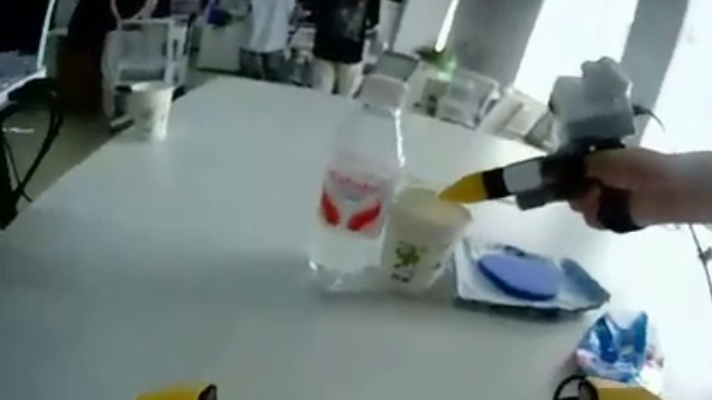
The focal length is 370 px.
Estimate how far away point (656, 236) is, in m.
0.828
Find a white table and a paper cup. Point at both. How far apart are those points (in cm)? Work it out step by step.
White table: at (127, 308), depth: about 21.8 cm
Paper cup: at (417, 236), depth: about 29.2 cm
Difference across the image: about 22.4 cm
Depth difference = 29.2 - 21.8 = 7.4 cm
Total distance = sqrt(difference across the image^2 + depth difference^2) = sqrt(22.4^2 + 7.4^2) = 23.6 cm
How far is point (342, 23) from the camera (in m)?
2.280
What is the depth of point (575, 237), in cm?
59.0
